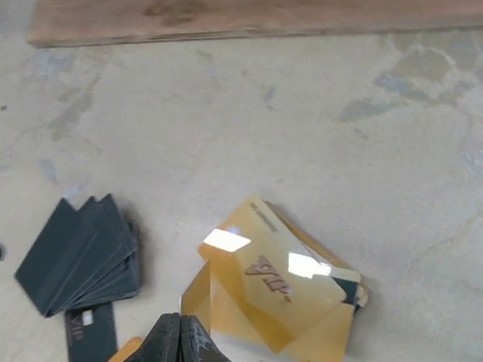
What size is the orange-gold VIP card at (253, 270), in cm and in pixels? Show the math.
Real size ≈ 10.2 cm
Opposite edges: (199, 248), (353, 311)
Apparent size = √((353 - 199)² + (311 - 248)²) = 166 px
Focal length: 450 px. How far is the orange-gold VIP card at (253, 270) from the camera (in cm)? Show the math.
Depth = focal length × real size / apparent size = 450 × 10.2 / 166 = 27.7 cm
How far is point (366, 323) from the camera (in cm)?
25.4
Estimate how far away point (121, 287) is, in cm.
33.3
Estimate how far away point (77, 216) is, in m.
0.36
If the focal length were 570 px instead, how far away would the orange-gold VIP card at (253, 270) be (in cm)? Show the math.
Depth = focal length × real size / apparent size = 570 × 10.2 / 166 = 35.0 cm
